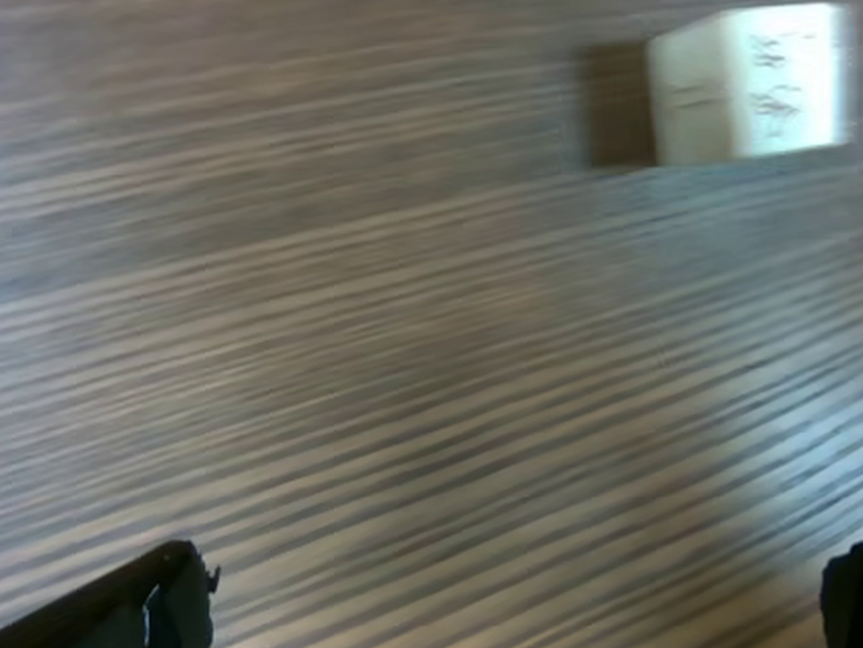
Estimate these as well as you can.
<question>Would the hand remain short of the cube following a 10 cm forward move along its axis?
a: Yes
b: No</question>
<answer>b</answer>
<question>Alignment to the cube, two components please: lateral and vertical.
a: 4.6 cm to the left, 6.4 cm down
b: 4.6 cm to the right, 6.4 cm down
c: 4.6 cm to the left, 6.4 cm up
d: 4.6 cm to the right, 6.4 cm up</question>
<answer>d</answer>
